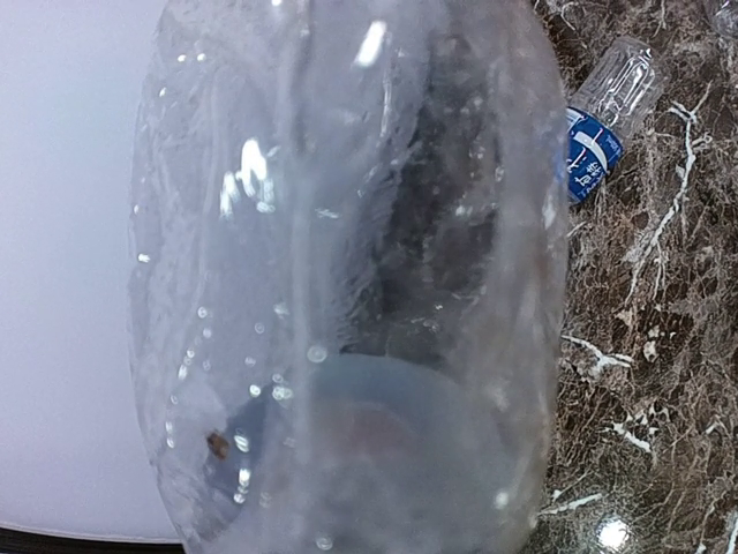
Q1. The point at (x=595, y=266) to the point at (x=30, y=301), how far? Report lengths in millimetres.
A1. 583 millimetres

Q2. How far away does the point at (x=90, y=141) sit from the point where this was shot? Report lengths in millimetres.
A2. 348 millimetres

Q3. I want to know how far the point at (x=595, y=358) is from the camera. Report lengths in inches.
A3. 11.4 inches

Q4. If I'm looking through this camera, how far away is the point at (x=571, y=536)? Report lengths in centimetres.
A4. 7.5 centimetres

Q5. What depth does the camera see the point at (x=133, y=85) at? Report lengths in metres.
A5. 0.359 metres

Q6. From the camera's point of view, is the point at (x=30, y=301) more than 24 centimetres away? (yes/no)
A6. yes

